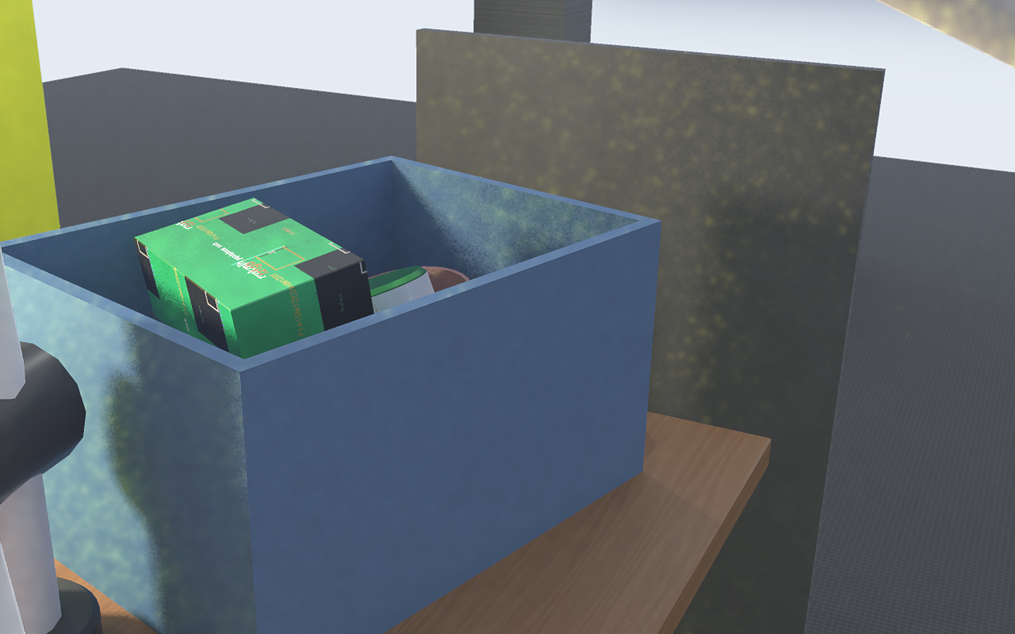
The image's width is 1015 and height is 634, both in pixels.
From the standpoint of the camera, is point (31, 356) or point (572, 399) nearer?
point (31, 356)

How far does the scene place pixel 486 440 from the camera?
0.790 meters

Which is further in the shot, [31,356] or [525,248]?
[525,248]

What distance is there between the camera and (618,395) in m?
0.909

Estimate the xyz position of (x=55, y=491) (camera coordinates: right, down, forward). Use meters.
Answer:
(-0.313, 0.121, 0.798)

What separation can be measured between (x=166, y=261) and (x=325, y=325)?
4.94 inches

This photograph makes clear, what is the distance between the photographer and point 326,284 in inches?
29.46

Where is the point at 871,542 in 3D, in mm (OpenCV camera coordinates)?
(672, 416, 2123)

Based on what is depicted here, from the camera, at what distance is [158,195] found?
422.3cm

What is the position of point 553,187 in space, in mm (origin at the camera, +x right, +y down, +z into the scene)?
(57, -158, 1401)

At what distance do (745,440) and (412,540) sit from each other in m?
0.390

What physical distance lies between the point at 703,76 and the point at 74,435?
833mm

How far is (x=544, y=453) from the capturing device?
0.849 m

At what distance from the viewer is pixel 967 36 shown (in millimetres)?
355

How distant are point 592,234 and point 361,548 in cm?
33.6

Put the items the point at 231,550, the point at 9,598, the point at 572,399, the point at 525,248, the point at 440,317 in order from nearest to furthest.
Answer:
the point at 9,598 → the point at 231,550 → the point at 440,317 → the point at 572,399 → the point at 525,248

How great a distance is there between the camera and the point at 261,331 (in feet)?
2.396

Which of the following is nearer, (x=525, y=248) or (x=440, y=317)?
(x=440, y=317)

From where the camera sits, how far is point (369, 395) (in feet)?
2.260

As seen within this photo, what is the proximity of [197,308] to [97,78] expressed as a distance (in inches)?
245.31

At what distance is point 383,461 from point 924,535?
1703mm

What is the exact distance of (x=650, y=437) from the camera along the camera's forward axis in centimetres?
102.9

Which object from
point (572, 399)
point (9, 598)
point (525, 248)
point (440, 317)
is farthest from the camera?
point (525, 248)
